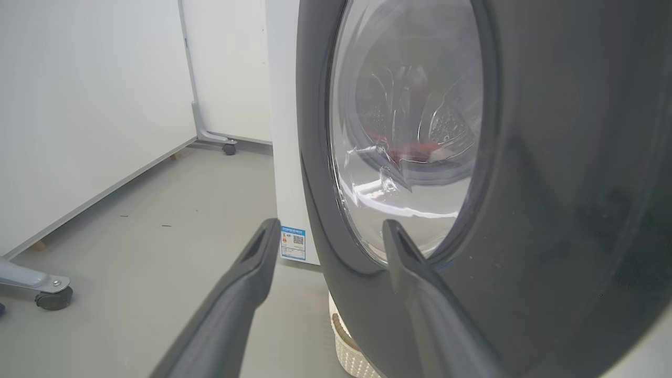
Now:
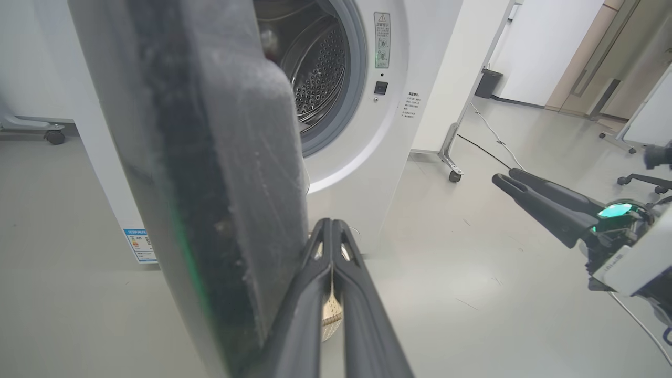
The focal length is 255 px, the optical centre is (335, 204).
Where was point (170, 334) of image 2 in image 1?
[299, 327]
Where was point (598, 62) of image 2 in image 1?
out of view
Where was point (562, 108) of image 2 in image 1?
out of view
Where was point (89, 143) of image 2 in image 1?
[279, 152]
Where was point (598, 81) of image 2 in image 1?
out of view
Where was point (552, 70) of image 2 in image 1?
out of view
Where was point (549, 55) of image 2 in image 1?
out of view
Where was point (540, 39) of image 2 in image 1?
out of view
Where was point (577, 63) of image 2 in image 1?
out of view
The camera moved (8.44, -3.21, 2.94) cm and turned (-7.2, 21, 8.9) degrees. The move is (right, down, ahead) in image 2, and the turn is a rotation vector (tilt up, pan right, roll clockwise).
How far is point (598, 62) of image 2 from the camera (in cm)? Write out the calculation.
Same point in image 1: out of view, so can't triangulate
Estimated depth ≈ 277.9 cm
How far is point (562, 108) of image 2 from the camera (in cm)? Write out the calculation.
Same point in image 1: out of view, so can't triangulate
Estimated depth ≈ 309.0 cm
